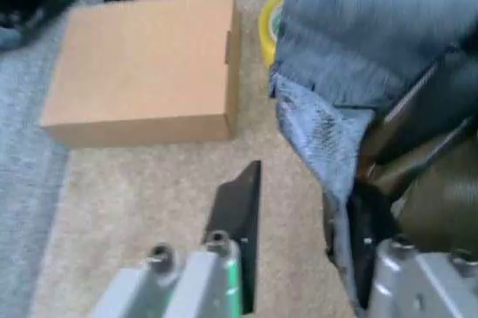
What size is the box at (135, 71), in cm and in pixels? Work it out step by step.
True size: about 29.8 cm
Opposite edges: (53, 77), (238, 64)
Apparent size = sqrt((238 - 53)^2 + (77 - 64)^2) = 185 px
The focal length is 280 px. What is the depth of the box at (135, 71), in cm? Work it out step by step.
Depth = focal length * true size / apparent size = 280 * 29.8 / 185 = 45.1 cm
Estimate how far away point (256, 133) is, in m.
0.433
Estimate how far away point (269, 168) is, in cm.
41.3
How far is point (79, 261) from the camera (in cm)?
40.3
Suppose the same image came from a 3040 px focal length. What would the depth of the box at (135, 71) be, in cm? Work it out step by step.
Depth = focal length * true size / apparent size = 3040 * 29.8 / 185 = 489.7 cm
